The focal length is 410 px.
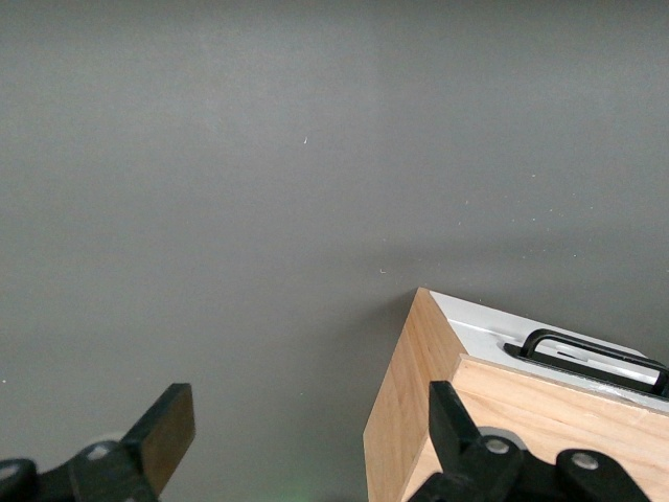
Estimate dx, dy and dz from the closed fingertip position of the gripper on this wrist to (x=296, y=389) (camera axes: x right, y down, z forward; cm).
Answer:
(-5.3, 14.2, 45.1)

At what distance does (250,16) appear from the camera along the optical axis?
19.28 inches

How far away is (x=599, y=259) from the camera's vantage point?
22.23 inches

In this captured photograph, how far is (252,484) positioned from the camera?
0.66m

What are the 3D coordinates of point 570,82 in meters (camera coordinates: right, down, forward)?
(0.294, -0.219, 0.507)

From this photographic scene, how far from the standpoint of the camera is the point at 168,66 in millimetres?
504

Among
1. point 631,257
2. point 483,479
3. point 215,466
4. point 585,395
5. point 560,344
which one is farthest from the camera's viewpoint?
point 215,466

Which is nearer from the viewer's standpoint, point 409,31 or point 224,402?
point 409,31

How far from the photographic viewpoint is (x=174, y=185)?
1.771 feet

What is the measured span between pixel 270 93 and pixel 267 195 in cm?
12.8

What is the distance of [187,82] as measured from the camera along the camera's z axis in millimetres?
508

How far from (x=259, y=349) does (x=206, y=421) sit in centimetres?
15.4

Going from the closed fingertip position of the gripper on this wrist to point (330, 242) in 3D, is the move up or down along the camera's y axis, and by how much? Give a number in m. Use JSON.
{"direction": "up", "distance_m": 0.081}

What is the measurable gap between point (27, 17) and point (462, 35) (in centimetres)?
53.1

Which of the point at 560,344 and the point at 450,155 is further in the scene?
the point at 450,155

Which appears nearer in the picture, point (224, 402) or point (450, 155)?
point (450, 155)

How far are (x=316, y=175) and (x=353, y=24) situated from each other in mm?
188

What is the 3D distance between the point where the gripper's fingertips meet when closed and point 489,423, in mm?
286

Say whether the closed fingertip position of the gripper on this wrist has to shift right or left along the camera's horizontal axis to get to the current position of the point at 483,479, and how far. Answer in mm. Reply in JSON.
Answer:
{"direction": "right", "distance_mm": 43}

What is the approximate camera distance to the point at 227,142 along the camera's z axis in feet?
1.73

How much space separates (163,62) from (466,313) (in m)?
0.49

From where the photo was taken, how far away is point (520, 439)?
38.5 cm

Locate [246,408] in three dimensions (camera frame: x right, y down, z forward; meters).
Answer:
(-0.142, 0.236, 0.624)

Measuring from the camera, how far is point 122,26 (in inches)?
19.39

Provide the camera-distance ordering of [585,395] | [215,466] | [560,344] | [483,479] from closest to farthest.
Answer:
1. [483,479]
2. [585,395]
3. [560,344]
4. [215,466]

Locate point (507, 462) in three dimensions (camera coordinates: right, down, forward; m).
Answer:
(0.041, 0.051, 0.098)

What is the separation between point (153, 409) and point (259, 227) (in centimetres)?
43.6
